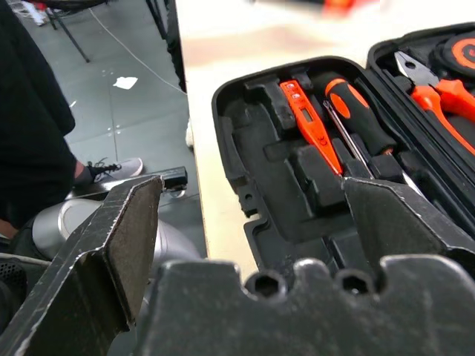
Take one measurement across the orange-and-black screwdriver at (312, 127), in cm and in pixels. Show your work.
Actual size ~ 1.8 cm
Opposite edges: (302, 134), (322, 122)
Apparent size = sqrt((322 - 302)**2 + (134 - 122)**2) = 23 px
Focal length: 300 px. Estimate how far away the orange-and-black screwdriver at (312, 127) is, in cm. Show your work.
Distance = focal length * actual size / apparent size = 300 * 1.8 / 23 = 23.5 cm
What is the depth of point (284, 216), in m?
0.208
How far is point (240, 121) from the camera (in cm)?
26.0
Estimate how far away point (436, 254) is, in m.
0.060
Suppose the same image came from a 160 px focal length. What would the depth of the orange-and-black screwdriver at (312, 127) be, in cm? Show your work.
Distance = focal length * actual size / apparent size = 160 * 1.8 / 23 = 12.5 cm
